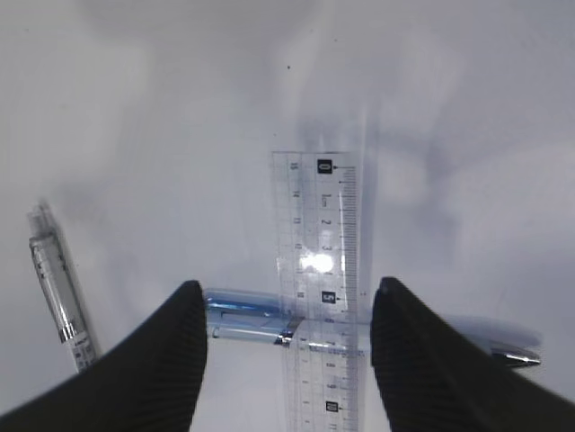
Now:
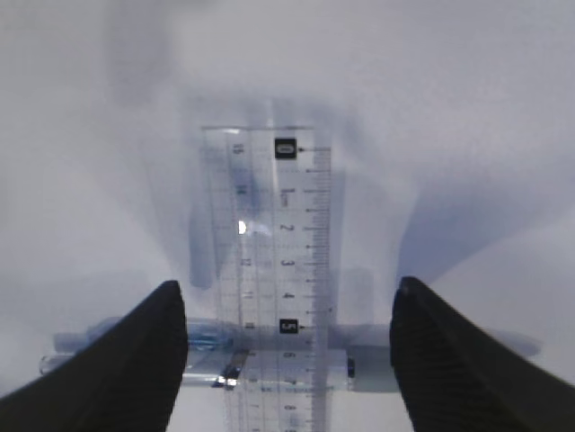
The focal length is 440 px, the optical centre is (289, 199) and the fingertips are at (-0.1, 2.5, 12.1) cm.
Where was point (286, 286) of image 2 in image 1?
[326, 266]
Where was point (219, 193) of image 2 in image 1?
[281, 196]
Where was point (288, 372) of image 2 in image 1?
[329, 334]
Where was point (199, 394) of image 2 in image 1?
[265, 353]
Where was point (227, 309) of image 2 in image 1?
[285, 281]
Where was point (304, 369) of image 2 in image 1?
[340, 333]
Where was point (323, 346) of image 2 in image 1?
[355, 315]
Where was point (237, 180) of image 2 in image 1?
[293, 187]
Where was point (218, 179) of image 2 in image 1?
[281, 186]
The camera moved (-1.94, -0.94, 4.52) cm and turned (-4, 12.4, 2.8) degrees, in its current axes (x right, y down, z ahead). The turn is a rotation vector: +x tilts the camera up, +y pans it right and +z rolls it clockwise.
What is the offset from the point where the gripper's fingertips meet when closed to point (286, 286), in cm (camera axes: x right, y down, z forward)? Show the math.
In image 1: (326, 266)
Lens distortion: small
Corrected for the turn = (326, 266) rotated by (4, -12.4, -2.8) degrees = (233, 235)
Shift in x = 233 - 286 = -53 px
Pixels from centre = 233 - 289 = -56 px
Depth = (focal length * move right - pixels from centre * move ahead) / shift = (440 * (-1.94) - (-56) * 4.52) / (-53) = (-853.6 - (-253.12)) / (-53) = -600.48 / (-53) = 11.3 cm
Right of the camera = (x - centre x) * depth / focal length = (286 - 289) * 11.3 / 440 = -0.1 cm
Down from the camera = (y - centre y) * depth / focal length = (286 - 199) * 11.3 / 440 = 2.2 cm
Offset = (right, down, depth) - fingertips = (-0.1, 2.2, 11.3) - (-0.1, 2.5, 12.1) = (0.0, -0.3, -0.8) cm
Is that point where the fingertips would close? yes
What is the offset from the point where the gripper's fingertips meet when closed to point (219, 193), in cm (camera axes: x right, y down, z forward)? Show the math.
In image 1: (281, 196)
Lens distortion: small
Corrected for the turn = (281, 196) rotated by (4, -12.4, -2.8) degrees = (183, 167)
Shift in x = 183 - 219 = -36 px
Pixels from centre = 183 - 289 = -106 px
Depth = (focal length * move right - pixels from centre * move ahead) / shift = (440 * (-1.94) - (-106) * 4.52) / (-36) = (-853.6 - (-479.12)) / (-36) = -374.48 / (-36) = 10.4 cm
Right of the camera = (x - centre x) * depth / focal length = (219 - 289) * 10.4 / 440 = -1.7 cm
Down from the camera = (y - centre y) * depth / focal length = (193 - 199) * 10.4 / 440 = -0.1 cm
Offset = (right, down, depth) - fingertips = (-1.7, -0.1, 10.4) - (-0.1, 2.5, 12.1) = (-1.6, -2.6, -1.7) cm
Is that point where the fingertips would close? no
